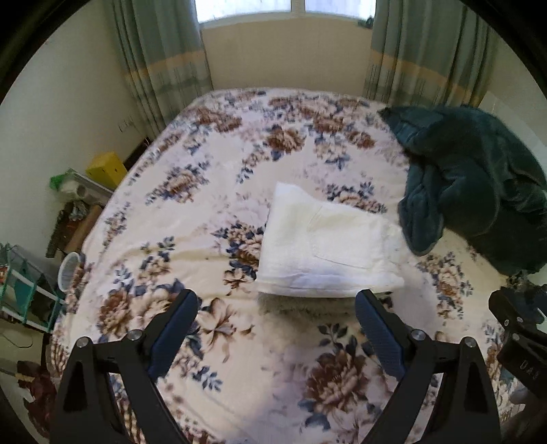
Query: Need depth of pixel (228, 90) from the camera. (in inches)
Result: 44.6
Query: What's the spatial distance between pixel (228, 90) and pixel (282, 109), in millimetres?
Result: 525
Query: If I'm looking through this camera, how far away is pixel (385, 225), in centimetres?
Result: 43.7
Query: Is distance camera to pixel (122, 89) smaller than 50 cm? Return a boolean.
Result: False
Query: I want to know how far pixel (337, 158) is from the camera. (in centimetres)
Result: 69.6
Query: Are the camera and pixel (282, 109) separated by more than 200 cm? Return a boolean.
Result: False
